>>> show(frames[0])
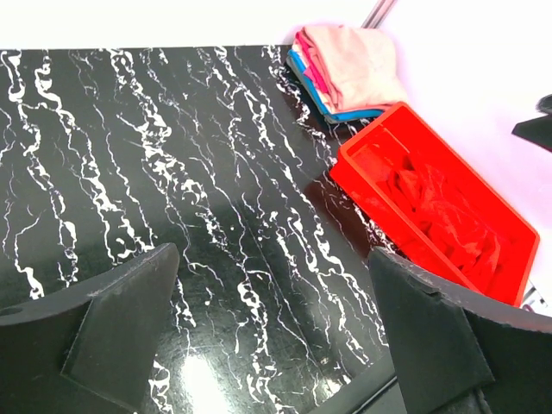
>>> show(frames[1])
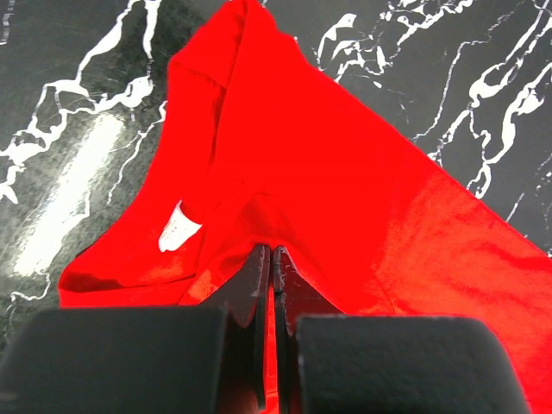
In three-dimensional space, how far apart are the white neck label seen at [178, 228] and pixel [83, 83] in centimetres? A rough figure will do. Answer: About 10 centimeters, straight-line.
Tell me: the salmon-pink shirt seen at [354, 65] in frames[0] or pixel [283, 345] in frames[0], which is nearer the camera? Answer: Pixel [283, 345] in frames[0] is nearer the lens.
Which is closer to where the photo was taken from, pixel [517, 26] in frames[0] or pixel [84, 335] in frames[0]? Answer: pixel [84, 335] in frames[0]
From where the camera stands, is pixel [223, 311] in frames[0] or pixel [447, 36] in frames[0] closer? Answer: The closer one is pixel [223, 311] in frames[0].
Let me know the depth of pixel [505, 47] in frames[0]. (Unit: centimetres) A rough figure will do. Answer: 69 centimeters.
